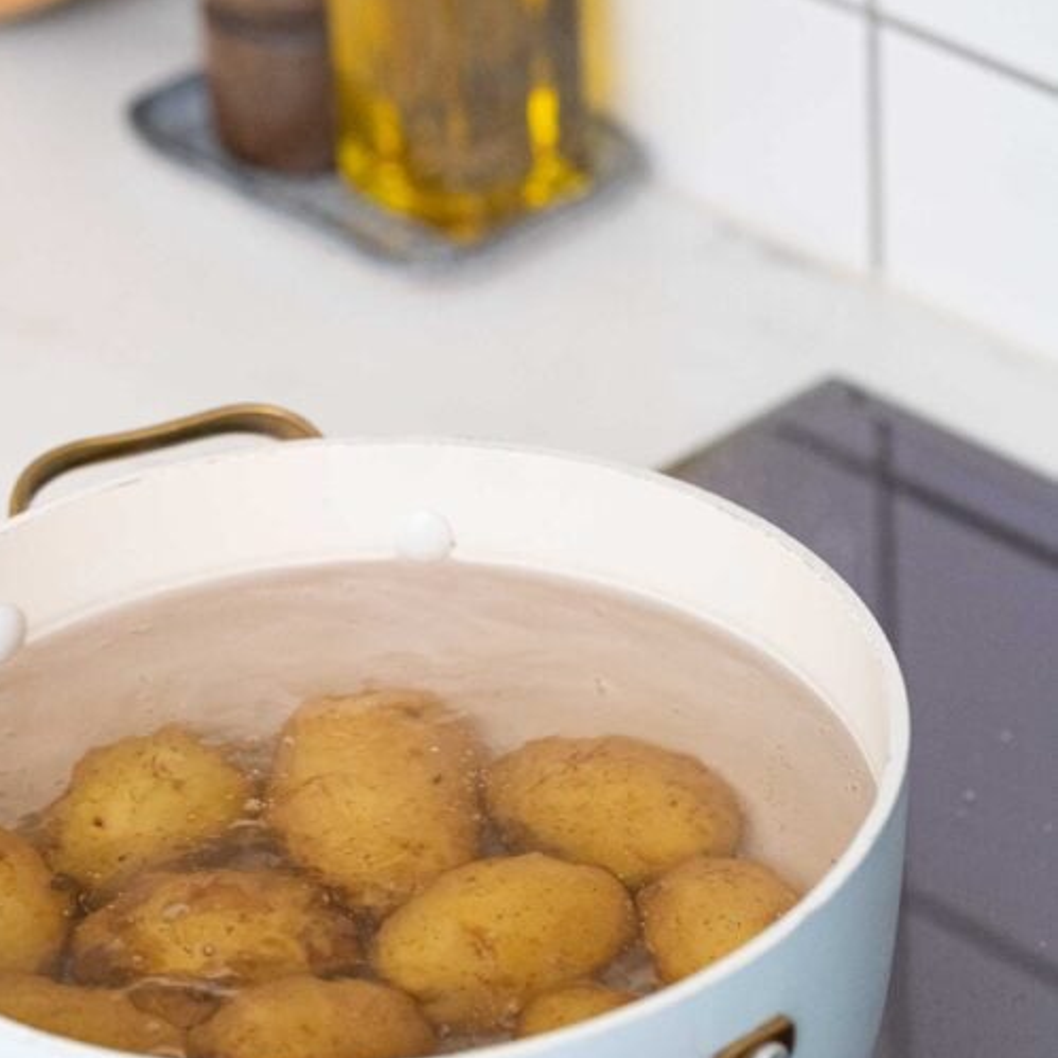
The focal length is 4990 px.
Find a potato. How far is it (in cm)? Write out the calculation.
Pixel: (215, 929)
Endpoints: (73, 936), (350, 925)
Span in the image = √((350 − 73)² + (936 − 925)²) = 277 px
True span ≈ 6.3 cm
Depth = focal length × true span / span in the image = 4990 × 6.3 / 277 = 113.5 cm
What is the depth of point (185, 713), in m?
1.211
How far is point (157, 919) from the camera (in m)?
1.137
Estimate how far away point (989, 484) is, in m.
1.497
